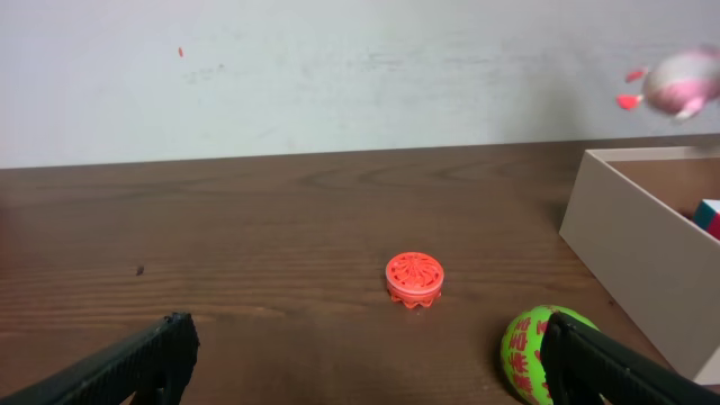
<question>If the orange disc and the green ball were packed in a box in reverse order from how the photo shows them, which side would the green ball be on, right or left? Return JSON.</question>
<answer>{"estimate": "left"}</answer>
<question>If a scanner bar swept this photo starting at its right side, which would it pass over later, the orange disc or the green ball? Return JSON.</question>
<answer>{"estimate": "the orange disc"}</answer>
